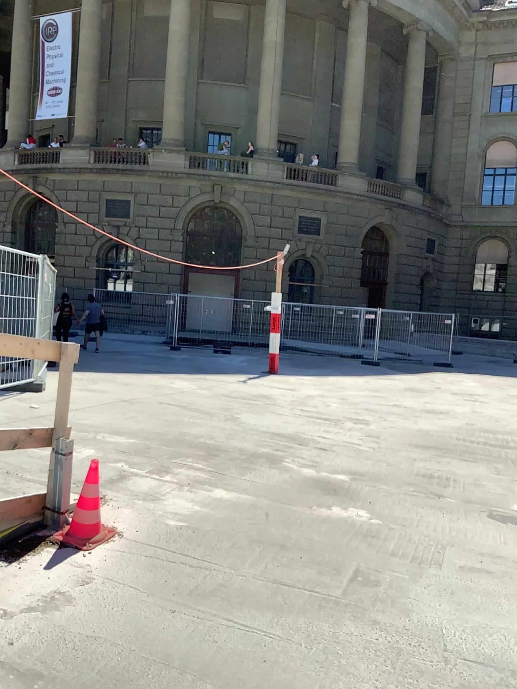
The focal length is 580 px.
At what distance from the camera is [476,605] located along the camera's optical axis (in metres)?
2.92

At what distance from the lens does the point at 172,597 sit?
285 centimetres

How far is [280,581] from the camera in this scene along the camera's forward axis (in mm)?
3043

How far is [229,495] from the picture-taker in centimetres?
416

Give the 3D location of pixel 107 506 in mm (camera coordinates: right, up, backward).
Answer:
(-1021, -1099, -3877)

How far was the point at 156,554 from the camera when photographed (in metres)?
3.28

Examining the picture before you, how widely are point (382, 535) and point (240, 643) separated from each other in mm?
1416

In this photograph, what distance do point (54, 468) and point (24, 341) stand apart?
2.66ft

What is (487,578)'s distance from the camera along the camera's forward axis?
127 inches

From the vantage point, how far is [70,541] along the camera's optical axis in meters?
3.32

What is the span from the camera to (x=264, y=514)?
153 inches

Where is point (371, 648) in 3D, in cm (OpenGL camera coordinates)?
(49, -134, -253)

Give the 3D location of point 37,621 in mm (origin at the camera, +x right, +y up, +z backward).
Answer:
(-998, -1256, -2594)

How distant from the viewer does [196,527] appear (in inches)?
144

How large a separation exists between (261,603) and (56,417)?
65.4 inches
